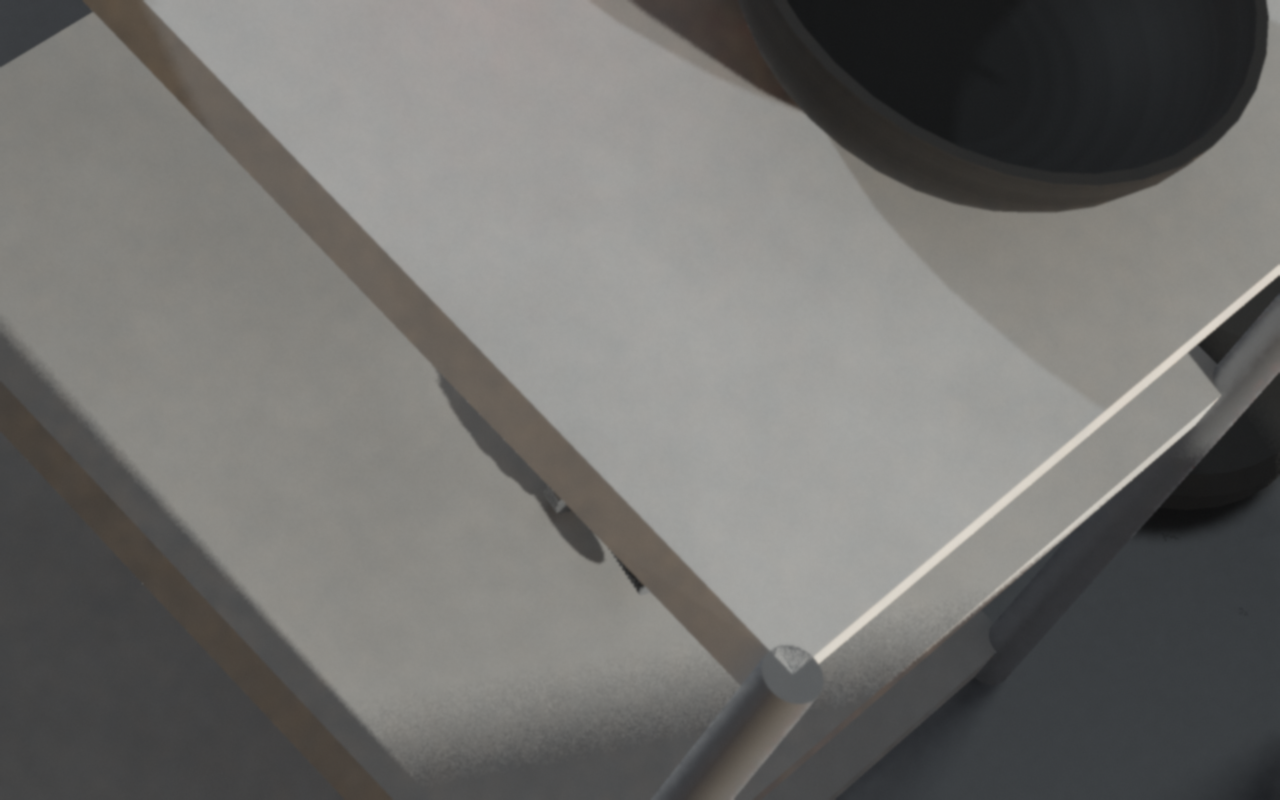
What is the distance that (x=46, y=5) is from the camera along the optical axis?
1314 millimetres

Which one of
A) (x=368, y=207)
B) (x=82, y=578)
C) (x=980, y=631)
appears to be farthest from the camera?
(x=980, y=631)

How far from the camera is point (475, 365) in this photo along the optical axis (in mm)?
917

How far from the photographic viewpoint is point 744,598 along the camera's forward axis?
0.904 meters

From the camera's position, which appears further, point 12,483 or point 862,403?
point 12,483

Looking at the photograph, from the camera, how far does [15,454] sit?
1.208 metres

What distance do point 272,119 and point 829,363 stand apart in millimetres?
130

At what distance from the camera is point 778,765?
1.065m

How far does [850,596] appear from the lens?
0.914m

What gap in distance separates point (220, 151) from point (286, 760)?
0.181m

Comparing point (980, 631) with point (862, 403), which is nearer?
point (862, 403)

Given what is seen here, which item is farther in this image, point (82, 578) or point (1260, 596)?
point (1260, 596)

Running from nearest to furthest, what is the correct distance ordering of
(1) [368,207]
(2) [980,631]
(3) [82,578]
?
(1) [368,207] → (3) [82,578] → (2) [980,631]

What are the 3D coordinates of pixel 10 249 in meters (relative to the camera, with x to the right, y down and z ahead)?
(-0.152, -0.036, 1.064)

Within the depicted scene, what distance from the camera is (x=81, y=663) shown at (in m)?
1.181

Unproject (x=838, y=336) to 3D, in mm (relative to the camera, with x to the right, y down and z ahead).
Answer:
(43, -14, 950)

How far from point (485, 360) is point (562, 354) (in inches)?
0.68

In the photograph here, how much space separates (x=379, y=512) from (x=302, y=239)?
0.079m

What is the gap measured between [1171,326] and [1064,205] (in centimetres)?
5.4

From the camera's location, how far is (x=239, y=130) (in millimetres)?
931

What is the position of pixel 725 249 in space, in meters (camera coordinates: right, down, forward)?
(0.018, -0.033, 0.951)

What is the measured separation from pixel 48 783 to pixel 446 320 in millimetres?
293

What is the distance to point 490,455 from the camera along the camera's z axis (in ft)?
3.552
